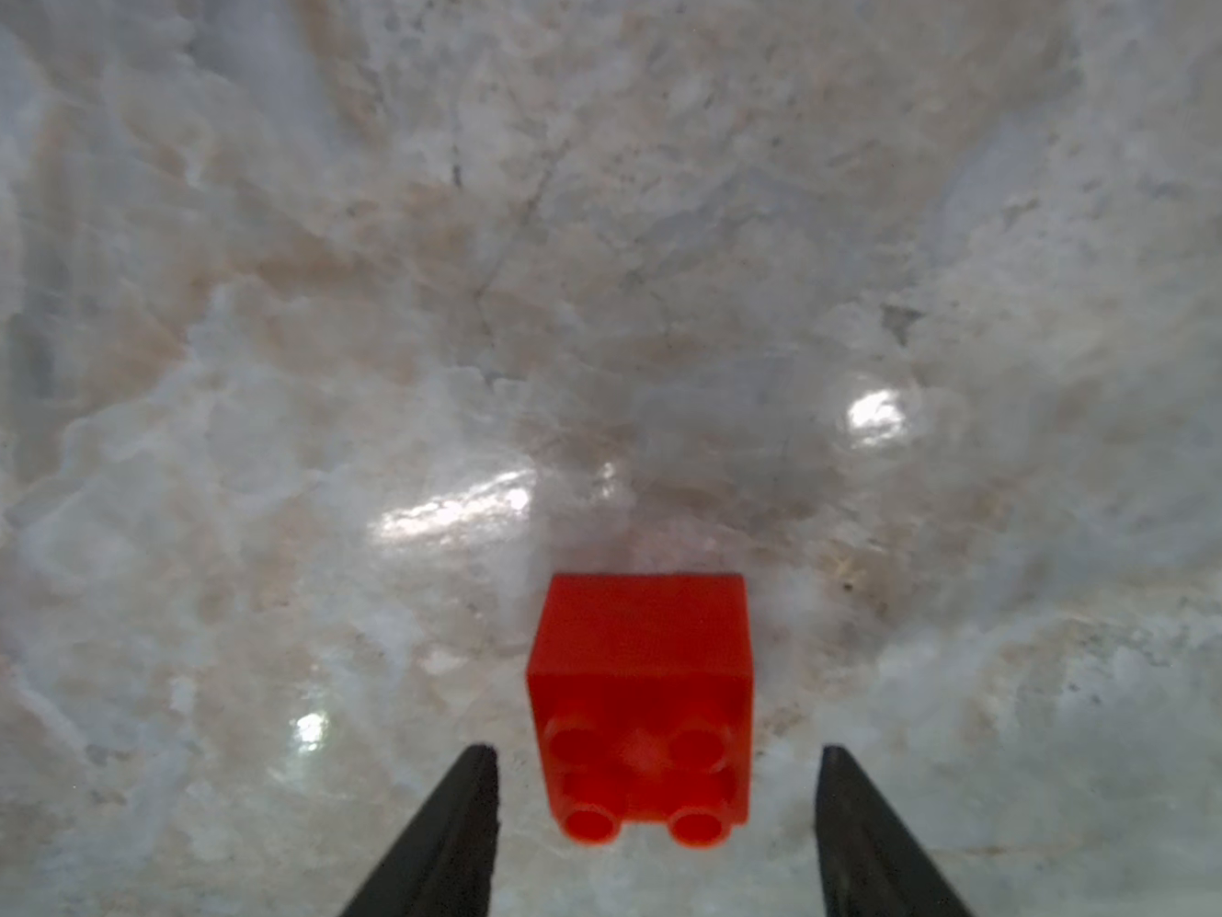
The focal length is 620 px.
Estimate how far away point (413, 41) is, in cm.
6.9
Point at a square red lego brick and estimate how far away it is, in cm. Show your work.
Pixel: (641, 665)
Edge pixels: (532, 710), (751, 710)
Span in pixels = 751 - 532 = 219 px
Real span ≈ 3.1 cm
Distance = focal length * real span / span in pixels = 620 * 3.1 / 219 = 8.8 cm
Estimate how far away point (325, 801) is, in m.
0.13
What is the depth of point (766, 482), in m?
0.09
